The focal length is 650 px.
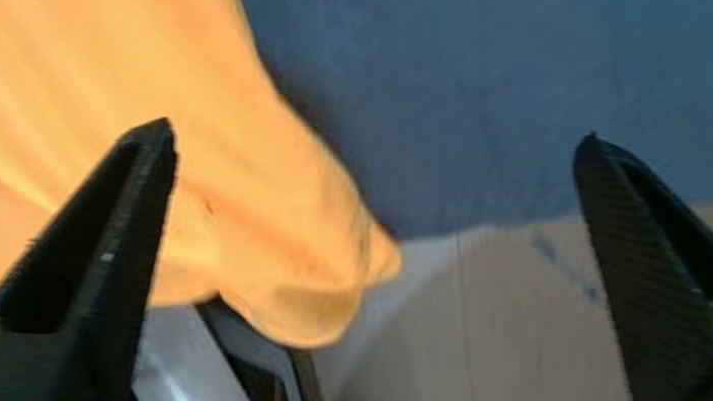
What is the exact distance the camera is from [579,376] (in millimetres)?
918

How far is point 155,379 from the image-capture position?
0.60m

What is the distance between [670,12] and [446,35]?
7.8 centimetres

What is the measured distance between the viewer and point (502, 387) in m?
0.92

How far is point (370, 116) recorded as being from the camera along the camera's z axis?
0.777 feet

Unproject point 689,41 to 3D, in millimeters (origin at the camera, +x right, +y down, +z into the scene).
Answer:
(116, -56, 231)

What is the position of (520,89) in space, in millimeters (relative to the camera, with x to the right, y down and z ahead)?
(58, -40, 235)

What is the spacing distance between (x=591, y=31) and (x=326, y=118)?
0.10 meters

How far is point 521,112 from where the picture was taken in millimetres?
243

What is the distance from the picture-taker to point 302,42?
0.703 feet

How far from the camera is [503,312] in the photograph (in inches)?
34.63

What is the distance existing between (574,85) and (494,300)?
2.186 ft

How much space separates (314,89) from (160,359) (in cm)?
44.1

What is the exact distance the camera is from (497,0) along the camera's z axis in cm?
21.0

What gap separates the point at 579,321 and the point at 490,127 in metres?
0.71

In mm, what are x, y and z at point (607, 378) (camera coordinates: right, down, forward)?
(343, 244, 922)

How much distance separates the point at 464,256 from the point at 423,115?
0.63 m

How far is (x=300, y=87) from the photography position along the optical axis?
0.743ft
